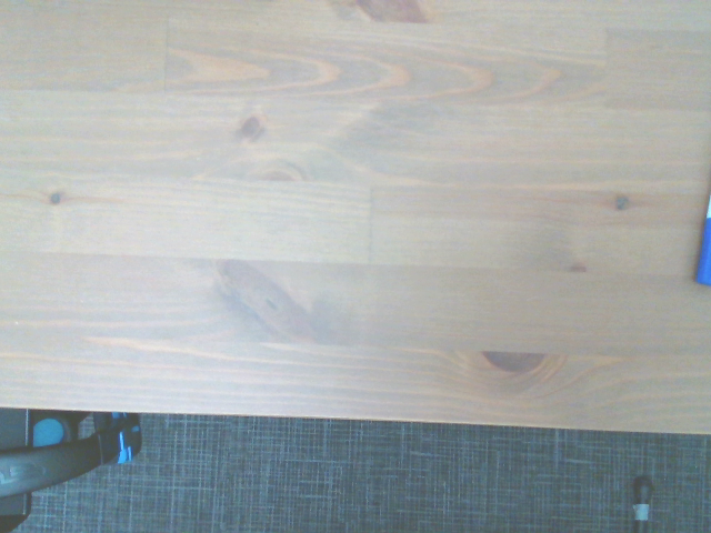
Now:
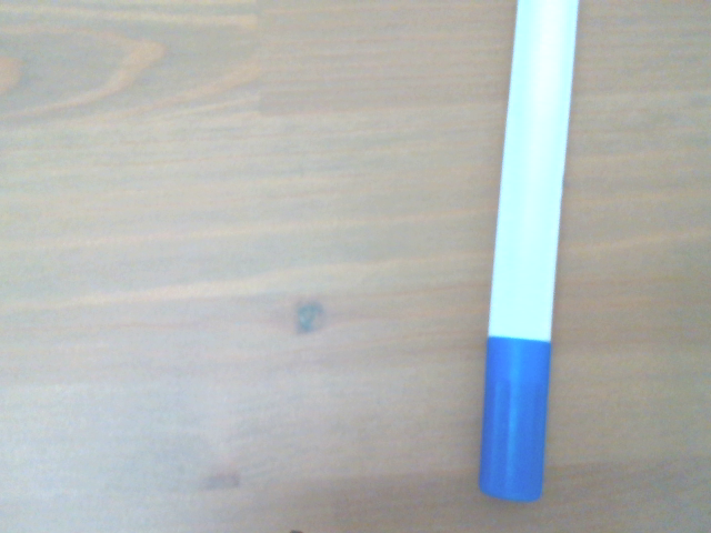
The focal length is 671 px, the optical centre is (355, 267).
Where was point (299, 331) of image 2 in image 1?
[617, 209]
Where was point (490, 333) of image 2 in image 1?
[708, 216]
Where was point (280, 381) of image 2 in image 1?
[606, 230]
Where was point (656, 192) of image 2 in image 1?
out of view
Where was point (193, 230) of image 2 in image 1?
[571, 159]
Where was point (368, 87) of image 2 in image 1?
[657, 98]
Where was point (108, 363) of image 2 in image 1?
[529, 215]
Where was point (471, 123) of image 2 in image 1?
[705, 120]
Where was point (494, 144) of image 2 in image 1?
out of view
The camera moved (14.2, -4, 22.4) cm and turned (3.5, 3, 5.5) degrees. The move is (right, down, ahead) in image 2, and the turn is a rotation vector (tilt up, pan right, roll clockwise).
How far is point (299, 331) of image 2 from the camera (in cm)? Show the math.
Same point in image 1: (617, 209)
Lens distortion: small
With the camera's turn undone = (617, 209) rotated by (-3.5, -3, -5.5) degrees = (572, 228)
Disparity in x = 572 - 299 = 273 px
Pixels from centre = 572 - 355 = 217 px
Depth = (focal length * move right - pixels from centre * move ahead) / disparity = (671 * 14.2 - 217 * 22.4) / 273 = (9528.2 - 4860.8) / 273 = 4667.4 / 273 = 17.1 cm
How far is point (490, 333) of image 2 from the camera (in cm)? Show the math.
Same point in image 1: (708, 216)
Lens distortion: small
With the camera's turn undone = (708, 216) rotated by (-3.5, -3, -5.5) degrees = (659, 227)
Disparity in x = 659 - 490 = 169 px
Pixels from centre = 659 - 355 = 304 px
Depth = (focal length * move right - pixels from centre * move ahead) / disparity = (671 * 14.2 - 304 * 22.4) / 169 = (9528.2 - 6809.6) / 169 = 2718.6 / 169 = 16.1 cm
